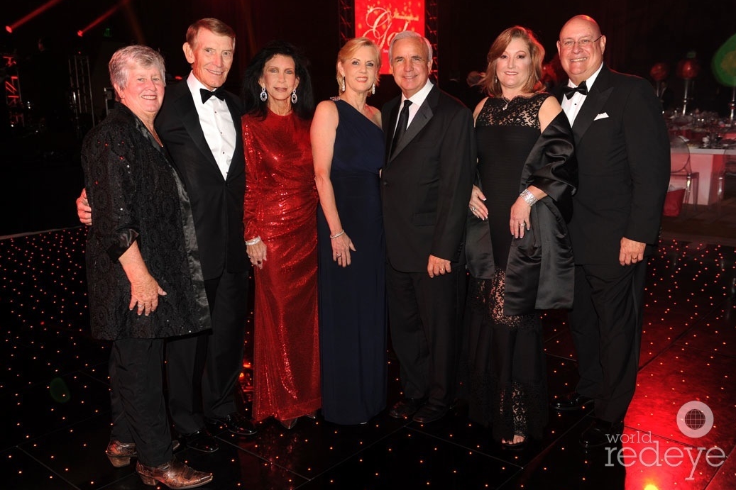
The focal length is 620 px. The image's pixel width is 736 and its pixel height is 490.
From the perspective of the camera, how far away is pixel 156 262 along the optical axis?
7.43 feet

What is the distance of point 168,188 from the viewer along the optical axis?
2.28 metres

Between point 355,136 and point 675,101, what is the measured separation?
42.8ft

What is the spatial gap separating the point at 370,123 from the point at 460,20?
35.3ft

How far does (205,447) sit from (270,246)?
3.05 feet

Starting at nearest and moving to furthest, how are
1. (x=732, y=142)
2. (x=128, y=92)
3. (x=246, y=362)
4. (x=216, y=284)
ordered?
(x=128, y=92) → (x=216, y=284) → (x=246, y=362) → (x=732, y=142)

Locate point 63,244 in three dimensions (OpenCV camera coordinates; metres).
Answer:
(-3.39, -0.01, 6.86)

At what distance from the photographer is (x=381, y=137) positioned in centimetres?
279

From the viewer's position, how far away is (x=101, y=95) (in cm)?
1228

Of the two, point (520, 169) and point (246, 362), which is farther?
point (246, 362)

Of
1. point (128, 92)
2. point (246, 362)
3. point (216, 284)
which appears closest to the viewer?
point (128, 92)

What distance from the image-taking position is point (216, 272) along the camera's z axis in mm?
2664

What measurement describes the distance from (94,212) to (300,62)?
1.13 metres

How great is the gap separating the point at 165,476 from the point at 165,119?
4.68 feet

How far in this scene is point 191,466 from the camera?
2583mm

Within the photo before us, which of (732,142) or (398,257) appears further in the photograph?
(732,142)

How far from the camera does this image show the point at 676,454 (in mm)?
2586

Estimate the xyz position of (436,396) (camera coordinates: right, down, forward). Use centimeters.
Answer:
(32, 72, 293)

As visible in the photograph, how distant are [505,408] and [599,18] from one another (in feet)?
38.1

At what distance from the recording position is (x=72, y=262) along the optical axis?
6.12 m

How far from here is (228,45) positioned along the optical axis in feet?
8.54

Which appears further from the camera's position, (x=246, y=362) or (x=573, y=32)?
(x=246, y=362)

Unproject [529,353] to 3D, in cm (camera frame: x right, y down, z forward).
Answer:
(68, 46, 259)
